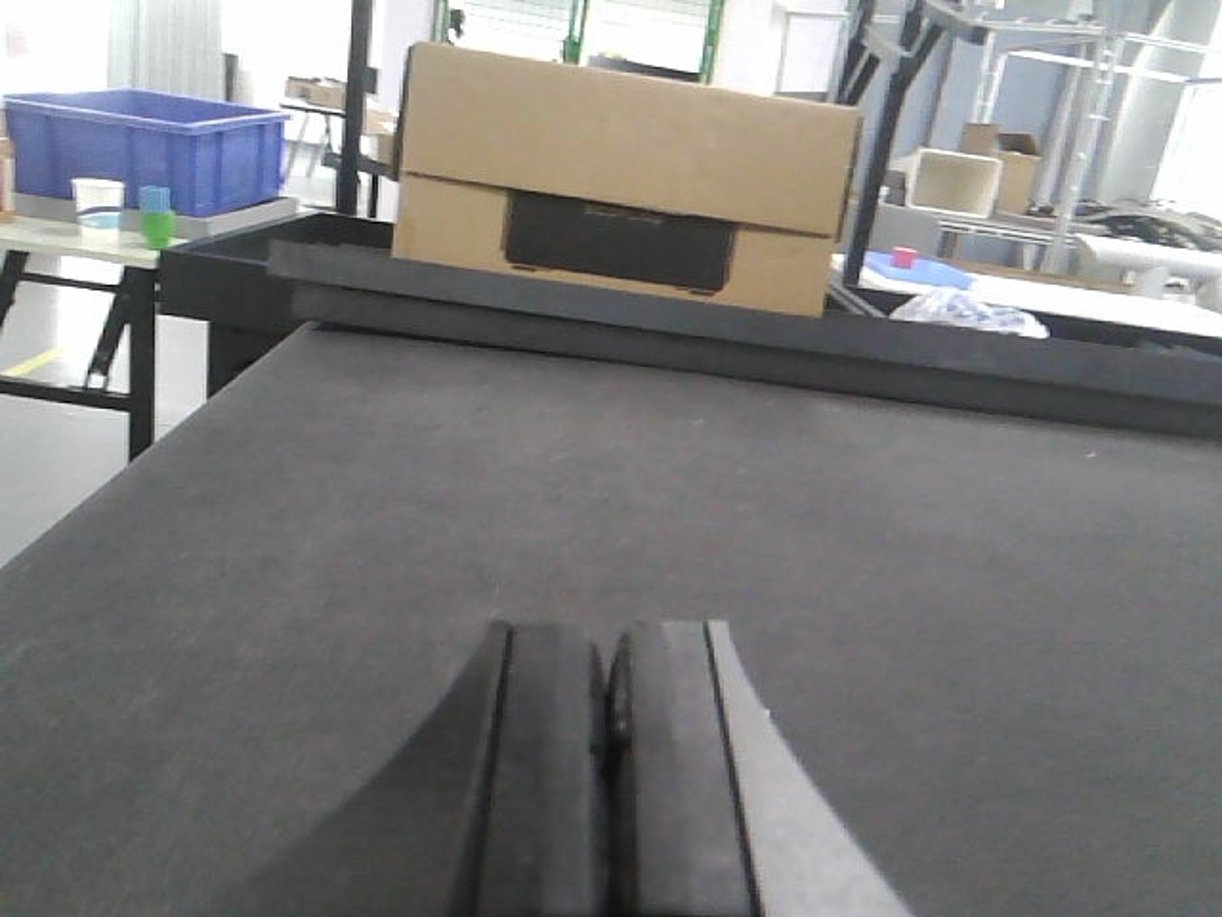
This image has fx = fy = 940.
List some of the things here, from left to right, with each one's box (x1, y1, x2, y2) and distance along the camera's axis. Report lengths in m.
blue plastic bin: [4, 90, 288, 216]; 1.548 m
white cup: [73, 178, 124, 239]; 1.398 m
green cup: [141, 210, 176, 250]; 1.374 m
brown cardboard box: [393, 44, 859, 315]; 0.945 m
clear plastic bag: [890, 287, 1048, 338]; 1.785 m

